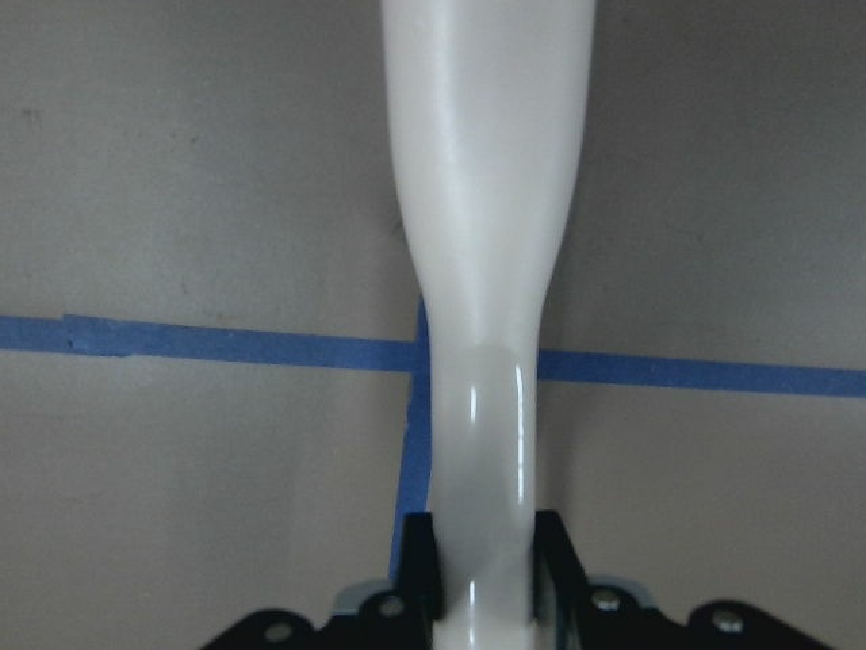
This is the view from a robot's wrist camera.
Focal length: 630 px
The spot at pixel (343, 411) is 0 mm above the table.
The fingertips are 41 mm off the table.
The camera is 172 mm above the table.
